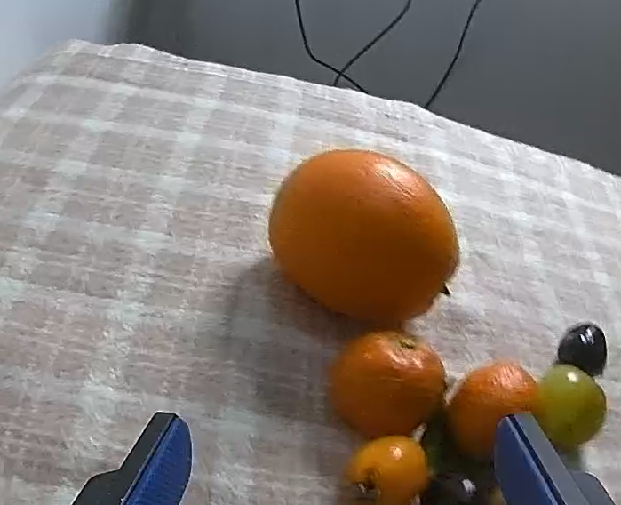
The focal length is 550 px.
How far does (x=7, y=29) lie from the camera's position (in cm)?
28.4

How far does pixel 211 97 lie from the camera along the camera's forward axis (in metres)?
0.314

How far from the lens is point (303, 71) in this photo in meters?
0.615

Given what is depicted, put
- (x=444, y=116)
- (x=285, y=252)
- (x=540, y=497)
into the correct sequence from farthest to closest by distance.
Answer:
(x=444, y=116) → (x=285, y=252) → (x=540, y=497)

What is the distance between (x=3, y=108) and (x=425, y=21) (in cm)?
46.7

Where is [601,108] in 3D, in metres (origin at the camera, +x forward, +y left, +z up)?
(0.641, -0.386, 0.198)

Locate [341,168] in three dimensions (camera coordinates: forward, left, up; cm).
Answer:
(20.0, -1.1, 3.1)

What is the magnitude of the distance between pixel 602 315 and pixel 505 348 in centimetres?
7.9

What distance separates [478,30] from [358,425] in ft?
1.792

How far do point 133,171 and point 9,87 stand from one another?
0.119 metres

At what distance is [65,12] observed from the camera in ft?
1.206

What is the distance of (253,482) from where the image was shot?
163 mm

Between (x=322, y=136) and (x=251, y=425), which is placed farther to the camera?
(x=322, y=136)

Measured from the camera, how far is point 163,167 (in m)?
0.261

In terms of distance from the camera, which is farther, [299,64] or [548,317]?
[299,64]

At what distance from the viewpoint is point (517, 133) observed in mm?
683

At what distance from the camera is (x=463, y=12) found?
565 millimetres
